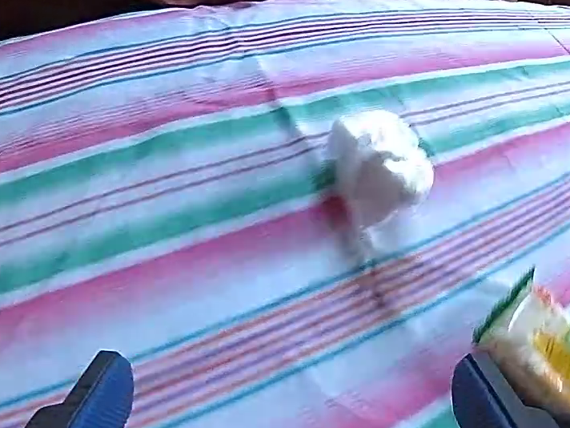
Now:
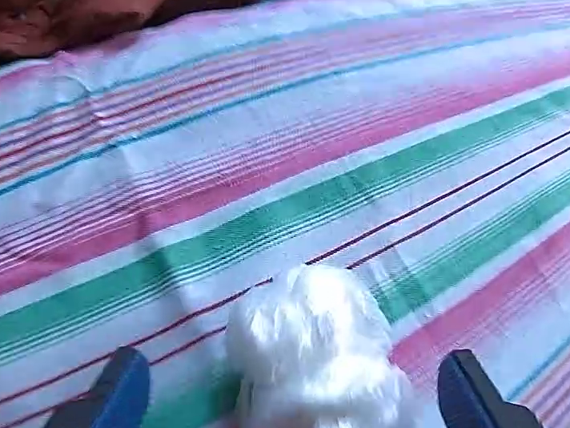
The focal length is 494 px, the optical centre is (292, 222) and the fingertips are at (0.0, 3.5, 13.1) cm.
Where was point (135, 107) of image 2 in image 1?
[260, 38]
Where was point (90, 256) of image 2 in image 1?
[242, 105]
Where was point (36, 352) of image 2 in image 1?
[209, 148]
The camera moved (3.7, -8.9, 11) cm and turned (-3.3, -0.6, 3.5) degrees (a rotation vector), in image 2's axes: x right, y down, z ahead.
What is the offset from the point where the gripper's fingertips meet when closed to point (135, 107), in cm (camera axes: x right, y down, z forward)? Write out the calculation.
Same point in image 1: (260, 38)
Lens distortion: small
Corrected for the turn = (260, 38) rotated by (3.3, 0.6, -3.5) degrees = (252, 7)
Parallax in x = 252 - 135 = 117 px
Pixels from centre = 252 - 292 = -40 px
Depth = (focal length * move right - pixels from centre * move ahead) / parallax = (494 * 3.7 - (-40) * 11) / 117 = (1827.8 - (-440)) / 117 = 2267.8 / 117 = 19.4 cm
Right of the camera ≈ -6.5 cm
Down from the camera ≈ -4.8 cm
Offset = (right, down, depth) - fingertips = (-6.5, -4.8, 19.4) - (0.0, 3.5, 13.1) = (-6.5, -8.3, 6.3) cm
If I closed now, would that point be between the fingertips? no
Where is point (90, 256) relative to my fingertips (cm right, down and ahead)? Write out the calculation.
Same point in image 1: (242, 105)
Lens distortion: significant, but it mostly cancels in the depth
Corrected for the turn = (242, 105) rotated by (3.3, 0.6, -3.5) degrees = (238, 78)
Parallax in y = 78 - 256 = -178 px
Pixels from centre = 78 - 222 = -144 px
Depth = (focal length * move down - pixels from centre * move ahead) / parallax = (494 * (-8.9) - (-144) * 11) / (-178) = (-4396.6 - (-1584)) / (-178) = -2812.6 / (-178) = 15.8 cm
Right of the camera ≈ -6.9 cm
Down from the camera ≈ 1.2 cm
Offset = (right, down, depth) - fingertips = (-6.9, 1.2, 15.8) - (0.0, 3.5, 13.1) = (-6.9, -2.3, 2.7) cm
If I closed now, would that point be between the fingertips? no
